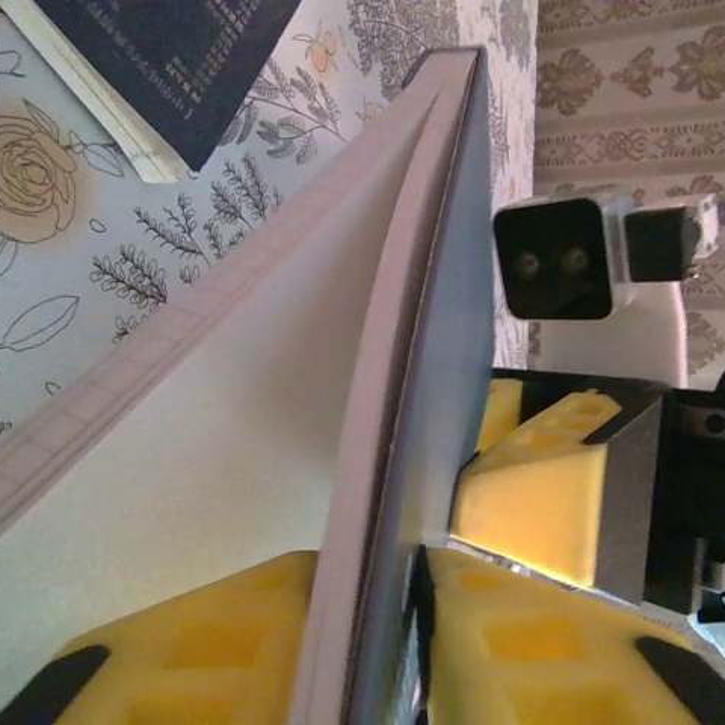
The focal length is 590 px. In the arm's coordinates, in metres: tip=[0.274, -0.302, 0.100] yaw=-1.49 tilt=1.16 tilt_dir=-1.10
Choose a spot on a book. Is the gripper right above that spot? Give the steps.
Book: at (399, 378)
Going straight down, the gripper lands at: (27, 506)
Gap right in the image ≈ -0.010 m, ignoring height (the point only appears right of the landing spot because of the viewpoint)
Gap up in the image ≈ 0.034 m
Image right, in the arm's axes = (cos(yaw), sin(yaw)) = (cos(-1.49), sin(-1.49)) = (0.081, -0.997)
Image up, in the arm's axes = (-sin(yaw), cos(yaw)) = (0.997, 0.081)
Move = gap right · image right + gap up · image up = -0.010 · (0.081, -0.997) + 0.034 · (0.997, 0.081) = (0.033, 0.013) m
New position = tip + move = (0.274, -0.302) + (0.033, 0.013) = (0.307, -0.289) m
Length of the move = √(0.033² + 0.013²) = 0.035 m
Lined up (within 0.02 m)? 0.035 ≥ 0.02, so no
